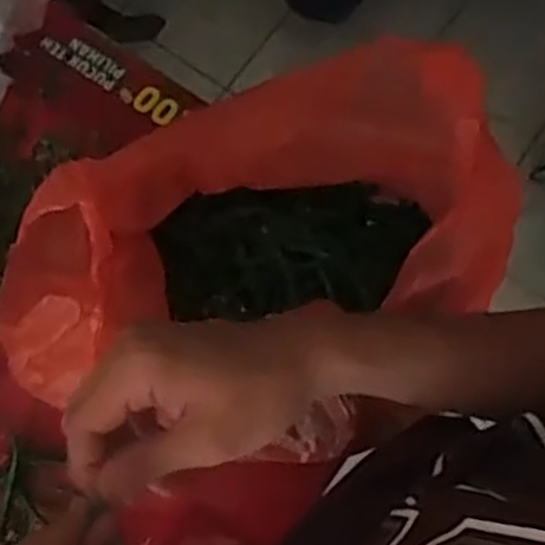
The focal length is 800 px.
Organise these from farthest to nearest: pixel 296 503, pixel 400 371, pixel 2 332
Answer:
pixel 296 503 → pixel 2 332 → pixel 400 371

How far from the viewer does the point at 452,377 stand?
39.8 centimetres

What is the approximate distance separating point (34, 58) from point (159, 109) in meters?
0.144

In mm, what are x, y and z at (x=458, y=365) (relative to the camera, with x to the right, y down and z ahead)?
(87, 46, 398)

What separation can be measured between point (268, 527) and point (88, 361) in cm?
27.5

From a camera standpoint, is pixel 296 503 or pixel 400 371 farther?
pixel 296 503

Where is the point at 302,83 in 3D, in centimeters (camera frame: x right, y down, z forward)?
(2.0, -15.1, 70.8)

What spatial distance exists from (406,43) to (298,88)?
0.087 m

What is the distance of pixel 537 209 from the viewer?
188.1 cm

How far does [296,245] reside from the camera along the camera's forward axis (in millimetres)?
717

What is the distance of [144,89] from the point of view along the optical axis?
0.899m

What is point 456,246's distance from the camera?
660 mm

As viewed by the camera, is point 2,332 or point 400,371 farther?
point 2,332

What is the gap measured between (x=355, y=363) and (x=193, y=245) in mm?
342

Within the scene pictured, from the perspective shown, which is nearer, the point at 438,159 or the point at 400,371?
the point at 400,371

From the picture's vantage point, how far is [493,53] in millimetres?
2081

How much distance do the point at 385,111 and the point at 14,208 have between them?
0.363 meters

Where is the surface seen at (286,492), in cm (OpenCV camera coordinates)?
(1.4, 20.2, 72.8)

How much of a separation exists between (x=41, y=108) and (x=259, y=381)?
595 millimetres

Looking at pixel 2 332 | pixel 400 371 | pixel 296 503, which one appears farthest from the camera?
pixel 296 503

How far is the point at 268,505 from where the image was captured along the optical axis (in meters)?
0.722

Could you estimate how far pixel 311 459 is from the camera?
0.731m

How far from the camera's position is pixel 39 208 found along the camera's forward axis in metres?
0.536
